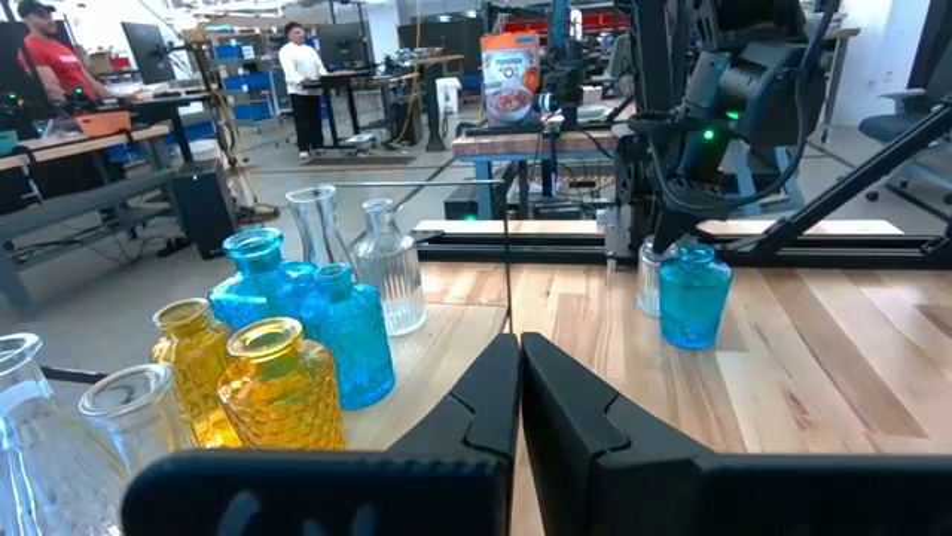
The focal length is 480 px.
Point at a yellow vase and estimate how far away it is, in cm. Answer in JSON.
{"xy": [278, 396], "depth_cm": 29.4}
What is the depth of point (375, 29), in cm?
474.8
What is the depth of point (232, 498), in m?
0.03
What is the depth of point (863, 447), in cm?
35.9
